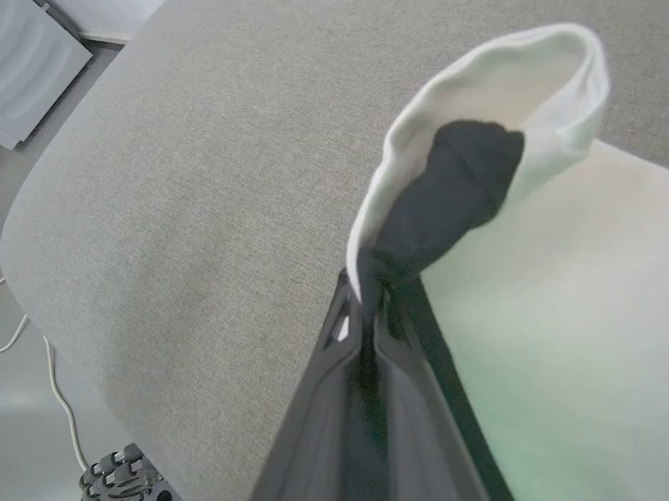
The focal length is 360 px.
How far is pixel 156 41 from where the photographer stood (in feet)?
1.383

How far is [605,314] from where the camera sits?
157 millimetres

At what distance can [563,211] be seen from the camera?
0.172 m

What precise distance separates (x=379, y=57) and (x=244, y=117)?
0.117 metres

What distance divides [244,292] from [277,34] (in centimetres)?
25.1

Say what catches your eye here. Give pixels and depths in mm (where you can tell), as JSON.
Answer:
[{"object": "white cable", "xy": [52, 379]}, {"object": "flat white panel", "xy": [604, 330], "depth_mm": 155}]

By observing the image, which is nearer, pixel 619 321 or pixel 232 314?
pixel 619 321

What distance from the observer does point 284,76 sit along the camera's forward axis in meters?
0.304

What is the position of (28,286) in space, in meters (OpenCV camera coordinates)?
(-0.277, 0.033, 0.343)

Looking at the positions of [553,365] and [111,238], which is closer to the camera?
[553,365]

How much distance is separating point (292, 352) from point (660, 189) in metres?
0.213

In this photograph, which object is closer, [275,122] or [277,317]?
[277,317]

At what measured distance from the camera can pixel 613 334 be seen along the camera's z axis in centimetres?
15.4

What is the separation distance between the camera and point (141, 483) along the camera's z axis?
0.470 m

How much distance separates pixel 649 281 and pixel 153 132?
38.6 centimetres

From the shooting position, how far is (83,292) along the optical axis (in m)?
0.310

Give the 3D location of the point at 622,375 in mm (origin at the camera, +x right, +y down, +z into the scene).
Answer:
(129, 57, 149)

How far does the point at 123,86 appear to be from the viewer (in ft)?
1.313
